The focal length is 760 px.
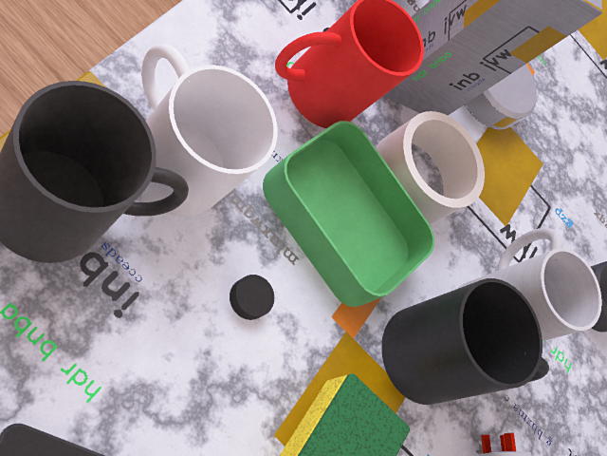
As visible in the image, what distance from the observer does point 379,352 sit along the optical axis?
2.079 ft

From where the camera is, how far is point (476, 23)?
2.047ft

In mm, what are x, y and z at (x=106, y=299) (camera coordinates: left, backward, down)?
(137, -529, 50)

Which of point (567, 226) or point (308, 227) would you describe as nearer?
point (308, 227)

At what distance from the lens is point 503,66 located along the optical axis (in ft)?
2.194

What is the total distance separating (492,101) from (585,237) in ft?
0.617

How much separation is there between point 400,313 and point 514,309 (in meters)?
0.093

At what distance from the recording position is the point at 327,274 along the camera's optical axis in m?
0.620

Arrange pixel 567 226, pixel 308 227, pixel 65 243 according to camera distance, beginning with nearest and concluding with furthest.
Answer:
pixel 65 243 < pixel 308 227 < pixel 567 226

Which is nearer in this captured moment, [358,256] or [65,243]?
[65,243]

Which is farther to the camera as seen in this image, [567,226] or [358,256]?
[567,226]

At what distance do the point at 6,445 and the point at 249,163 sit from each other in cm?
24.8

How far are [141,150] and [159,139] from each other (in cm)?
3.8

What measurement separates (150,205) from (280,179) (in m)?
0.116

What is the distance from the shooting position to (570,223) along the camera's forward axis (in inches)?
32.06

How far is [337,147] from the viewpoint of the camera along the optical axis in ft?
2.221

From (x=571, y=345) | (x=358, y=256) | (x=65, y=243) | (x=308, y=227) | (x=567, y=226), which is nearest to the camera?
(x=65, y=243)

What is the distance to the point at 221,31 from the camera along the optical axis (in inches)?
25.82

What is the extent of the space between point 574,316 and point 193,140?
350mm

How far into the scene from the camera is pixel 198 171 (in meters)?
0.509

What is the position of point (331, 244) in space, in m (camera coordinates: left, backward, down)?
(-0.022, -0.597, 0.013)

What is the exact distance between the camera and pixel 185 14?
0.642 meters

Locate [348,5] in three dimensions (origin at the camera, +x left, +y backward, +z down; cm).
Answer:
(-4.4, -74.7, -21.9)
